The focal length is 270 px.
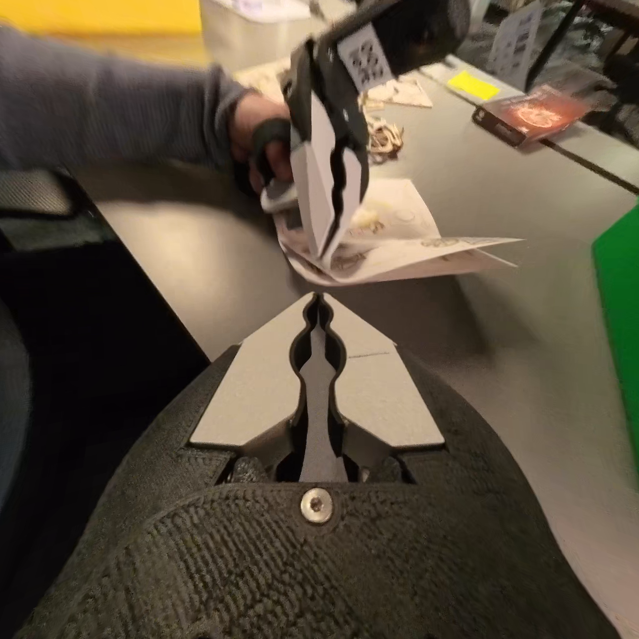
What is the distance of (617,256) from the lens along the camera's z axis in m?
0.259

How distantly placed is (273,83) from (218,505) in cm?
50.8

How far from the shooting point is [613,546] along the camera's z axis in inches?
6.02

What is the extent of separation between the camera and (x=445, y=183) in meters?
0.325

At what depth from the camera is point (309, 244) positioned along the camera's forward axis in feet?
0.530

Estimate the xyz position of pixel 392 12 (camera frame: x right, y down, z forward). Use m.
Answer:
(0.044, -0.187, 0.163)

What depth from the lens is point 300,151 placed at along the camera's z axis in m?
0.158

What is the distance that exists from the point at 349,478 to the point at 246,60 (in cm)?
57.8

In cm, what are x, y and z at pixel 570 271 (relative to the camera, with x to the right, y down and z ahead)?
(25.7, -4.9, 27.4)

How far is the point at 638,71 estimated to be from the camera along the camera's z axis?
172.1cm

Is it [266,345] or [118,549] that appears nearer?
[118,549]

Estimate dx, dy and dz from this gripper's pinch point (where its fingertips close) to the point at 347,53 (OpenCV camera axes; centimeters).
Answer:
(2.1, -17.9, 4.0)

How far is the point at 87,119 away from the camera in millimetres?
210

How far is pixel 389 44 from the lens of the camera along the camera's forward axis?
17.8 centimetres

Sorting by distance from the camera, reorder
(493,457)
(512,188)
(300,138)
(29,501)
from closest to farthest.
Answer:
(493,457) < (300,138) < (29,501) < (512,188)

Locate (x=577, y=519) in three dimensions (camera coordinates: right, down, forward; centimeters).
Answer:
(15.2, 11.8, 15.8)

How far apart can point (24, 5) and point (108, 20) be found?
9.1 centimetres

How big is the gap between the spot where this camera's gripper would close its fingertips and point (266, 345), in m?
0.064

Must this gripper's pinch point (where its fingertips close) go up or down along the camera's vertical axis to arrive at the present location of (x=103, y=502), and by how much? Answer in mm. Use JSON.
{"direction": "down", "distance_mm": 51}

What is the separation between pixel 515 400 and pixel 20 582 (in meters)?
0.379

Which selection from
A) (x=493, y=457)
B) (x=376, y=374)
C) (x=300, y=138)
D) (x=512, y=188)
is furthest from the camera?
(x=512, y=188)

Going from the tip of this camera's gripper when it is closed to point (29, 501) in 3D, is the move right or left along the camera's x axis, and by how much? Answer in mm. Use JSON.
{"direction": "left", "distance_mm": 218}

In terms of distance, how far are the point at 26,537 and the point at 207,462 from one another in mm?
269

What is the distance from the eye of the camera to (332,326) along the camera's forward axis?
0.349ft

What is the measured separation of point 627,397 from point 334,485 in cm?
27.3

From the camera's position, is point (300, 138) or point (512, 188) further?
point (512, 188)

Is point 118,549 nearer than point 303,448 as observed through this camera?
Yes
